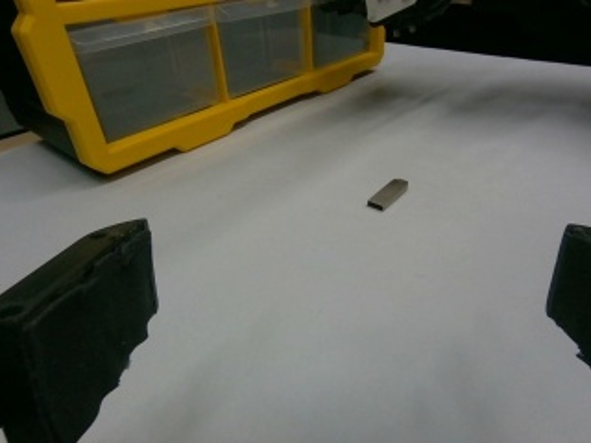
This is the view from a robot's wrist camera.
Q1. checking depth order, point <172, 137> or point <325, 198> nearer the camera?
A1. point <325, 198>

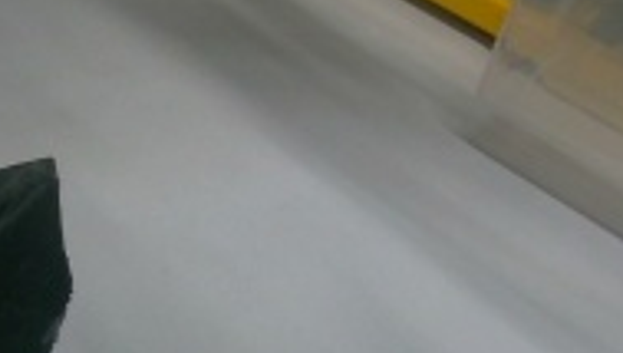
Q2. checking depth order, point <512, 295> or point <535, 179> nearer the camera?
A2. point <512, 295>

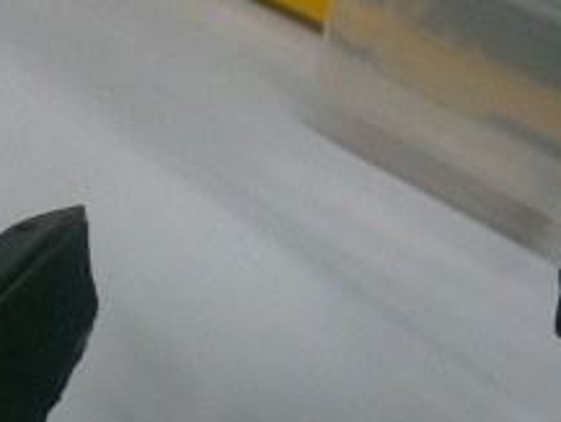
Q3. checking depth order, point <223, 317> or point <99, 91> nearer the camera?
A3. point <223, 317>

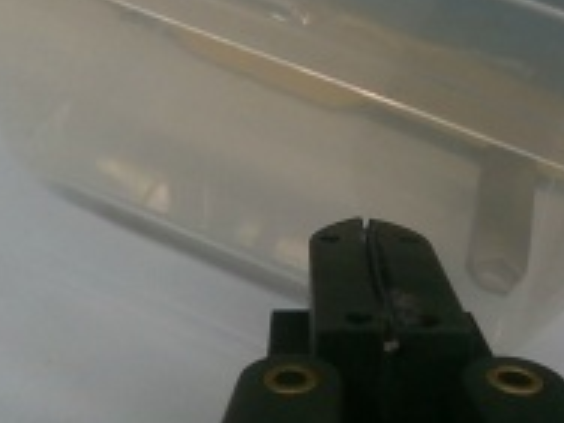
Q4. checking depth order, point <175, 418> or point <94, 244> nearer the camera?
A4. point <175, 418>

